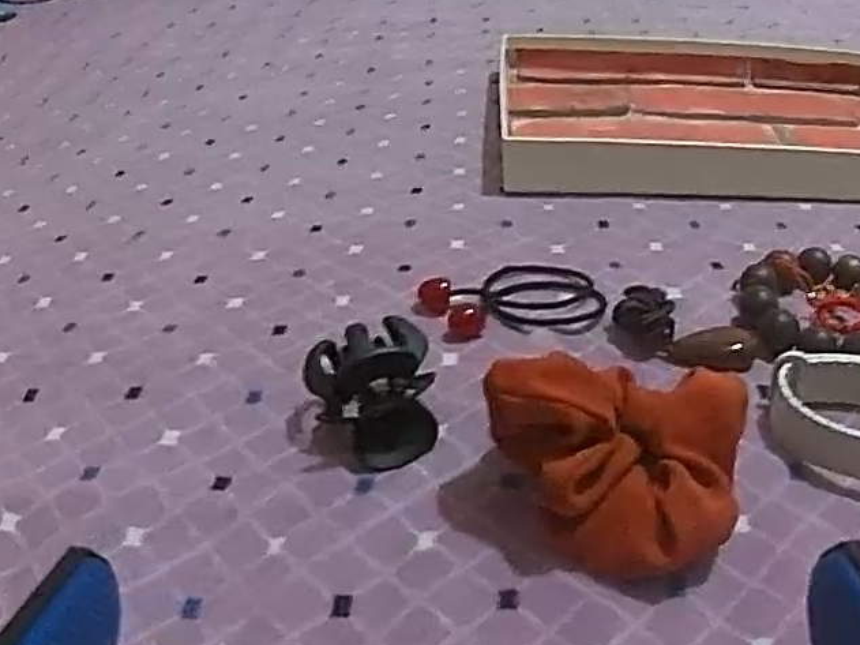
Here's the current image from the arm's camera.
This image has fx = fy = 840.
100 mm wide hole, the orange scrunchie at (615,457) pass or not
Yes

